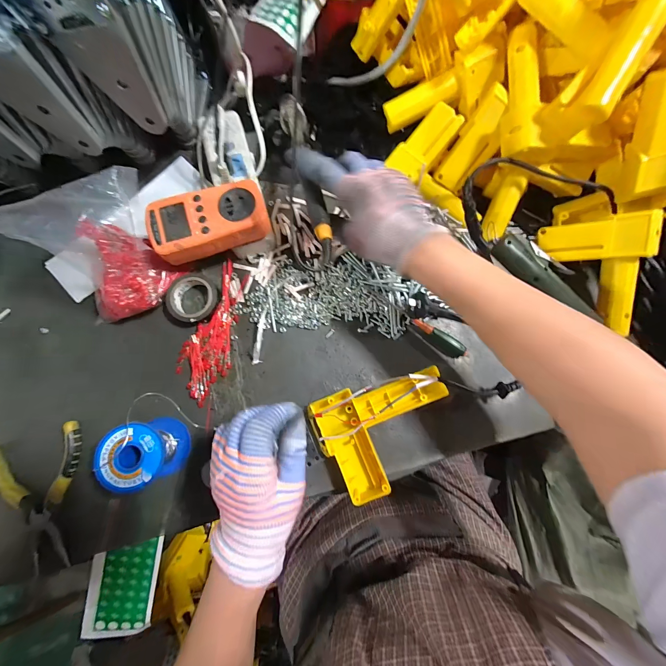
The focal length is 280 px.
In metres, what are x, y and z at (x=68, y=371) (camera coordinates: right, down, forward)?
(-0.326, 0.047, 0.350)

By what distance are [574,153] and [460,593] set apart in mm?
451

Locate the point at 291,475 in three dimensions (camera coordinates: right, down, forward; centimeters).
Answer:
(-3.3, 11.3, 22.7)

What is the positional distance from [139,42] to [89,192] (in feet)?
0.483

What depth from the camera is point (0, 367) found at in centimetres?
34.1

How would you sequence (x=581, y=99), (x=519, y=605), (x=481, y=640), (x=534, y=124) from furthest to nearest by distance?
(x=534, y=124) → (x=581, y=99) → (x=519, y=605) → (x=481, y=640)

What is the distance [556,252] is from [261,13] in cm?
46.5

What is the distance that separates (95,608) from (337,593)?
26.7cm

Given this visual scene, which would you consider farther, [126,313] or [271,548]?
[126,313]

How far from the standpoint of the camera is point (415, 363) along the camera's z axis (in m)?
0.357

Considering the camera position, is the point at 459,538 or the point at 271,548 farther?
the point at 459,538

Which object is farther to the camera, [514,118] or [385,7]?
[385,7]

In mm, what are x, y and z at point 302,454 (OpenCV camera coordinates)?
(-25, 99, 233)

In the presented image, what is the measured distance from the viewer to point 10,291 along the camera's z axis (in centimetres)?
36.1

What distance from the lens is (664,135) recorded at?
0.277 m

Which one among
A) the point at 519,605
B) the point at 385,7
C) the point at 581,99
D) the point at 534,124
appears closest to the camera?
the point at 519,605

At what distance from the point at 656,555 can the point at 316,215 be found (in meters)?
0.343

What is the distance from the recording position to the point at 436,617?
21.5cm

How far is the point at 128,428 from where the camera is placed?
275 mm

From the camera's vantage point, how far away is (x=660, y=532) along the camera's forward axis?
16.1cm

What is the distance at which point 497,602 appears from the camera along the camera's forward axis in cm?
21.9

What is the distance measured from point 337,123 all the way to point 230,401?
16.19 inches

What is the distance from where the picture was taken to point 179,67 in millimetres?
345
